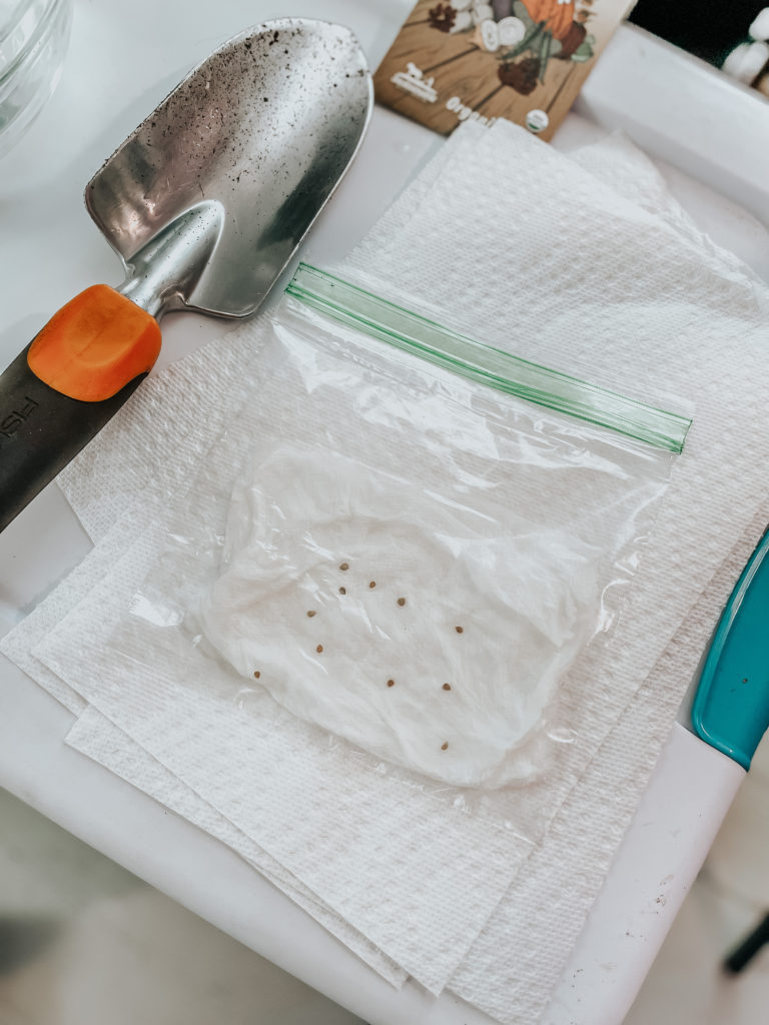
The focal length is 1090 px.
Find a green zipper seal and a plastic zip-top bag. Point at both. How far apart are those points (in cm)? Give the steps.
Green zipper seal: at (486, 361), depth ≈ 42.6 cm
Plastic zip-top bag: at (412, 537), depth ≈ 41.1 cm
Gap across the image ≈ 7.4 cm
Depth gap = 42.6 - 41.1 = 1.5 cm
Distance = sqrt(gap across the image^2 + depth gap^2) = sqrt(7.4^2 + 1.5^2) = 7.6 cm
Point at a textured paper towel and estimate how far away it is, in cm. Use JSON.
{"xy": [292, 780], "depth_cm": 40.3}
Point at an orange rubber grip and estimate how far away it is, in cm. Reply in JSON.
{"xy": [94, 345], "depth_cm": 39.6}
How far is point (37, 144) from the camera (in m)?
0.458
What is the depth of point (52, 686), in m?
0.412
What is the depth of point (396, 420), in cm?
42.4
